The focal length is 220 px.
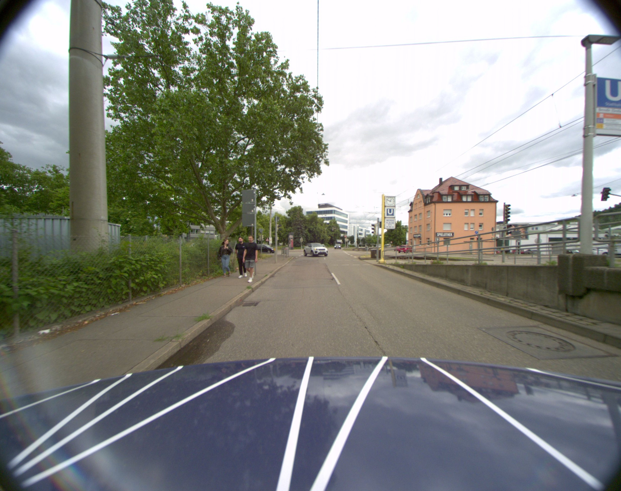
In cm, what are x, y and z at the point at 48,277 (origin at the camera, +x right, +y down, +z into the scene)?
(-472, 53, 391)

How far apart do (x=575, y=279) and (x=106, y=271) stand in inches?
352

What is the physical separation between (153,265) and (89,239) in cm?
139

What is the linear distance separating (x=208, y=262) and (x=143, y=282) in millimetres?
4060

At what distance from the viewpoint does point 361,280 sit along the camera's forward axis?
9034mm

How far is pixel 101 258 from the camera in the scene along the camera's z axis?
4.89 m

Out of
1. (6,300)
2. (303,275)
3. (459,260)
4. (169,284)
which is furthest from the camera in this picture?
(459,260)

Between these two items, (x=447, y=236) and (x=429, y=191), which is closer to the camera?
(x=447, y=236)

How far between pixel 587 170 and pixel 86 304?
9.47 m

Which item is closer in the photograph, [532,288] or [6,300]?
[6,300]

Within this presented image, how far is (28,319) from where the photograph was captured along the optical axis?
11.2 ft

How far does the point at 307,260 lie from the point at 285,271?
7.10 metres

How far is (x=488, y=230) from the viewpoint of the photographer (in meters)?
49.7

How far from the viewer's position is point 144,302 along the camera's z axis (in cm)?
560

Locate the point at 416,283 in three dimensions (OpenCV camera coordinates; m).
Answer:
(3.85, 1.32, 7.98)

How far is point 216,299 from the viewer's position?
6.30 metres

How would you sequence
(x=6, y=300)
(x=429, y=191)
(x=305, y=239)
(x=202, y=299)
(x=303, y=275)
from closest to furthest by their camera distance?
(x=6, y=300)
(x=202, y=299)
(x=303, y=275)
(x=429, y=191)
(x=305, y=239)

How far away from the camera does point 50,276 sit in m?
3.91

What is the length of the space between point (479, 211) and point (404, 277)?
5385 centimetres

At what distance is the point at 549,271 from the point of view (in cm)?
429

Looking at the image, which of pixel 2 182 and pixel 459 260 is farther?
pixel 2 182

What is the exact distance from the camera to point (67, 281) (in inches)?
159

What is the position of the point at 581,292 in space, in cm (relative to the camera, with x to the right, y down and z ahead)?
(455, 75, 368)
